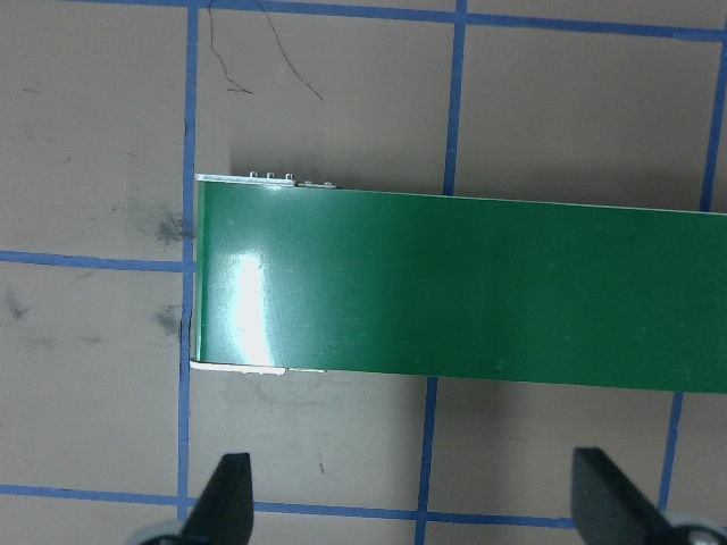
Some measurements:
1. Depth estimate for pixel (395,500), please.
0.527 meters
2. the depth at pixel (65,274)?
0.502 meters
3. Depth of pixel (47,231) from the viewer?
0.497 meters
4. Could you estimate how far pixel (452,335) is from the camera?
0.436 meters
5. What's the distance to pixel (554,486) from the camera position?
0.525 meters
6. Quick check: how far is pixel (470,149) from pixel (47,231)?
0.407 meters
